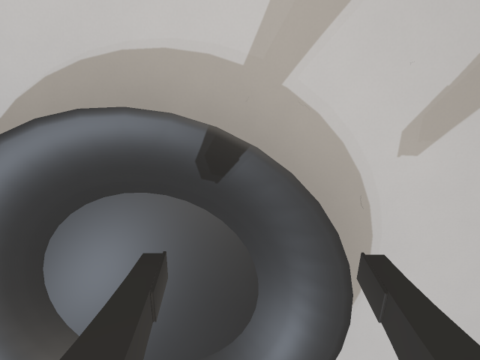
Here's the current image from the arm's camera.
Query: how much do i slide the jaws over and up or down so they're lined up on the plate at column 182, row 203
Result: Left by 3cm / up by 1cm
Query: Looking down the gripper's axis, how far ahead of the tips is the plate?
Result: 3cm
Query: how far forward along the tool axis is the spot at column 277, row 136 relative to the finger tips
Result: 4cm
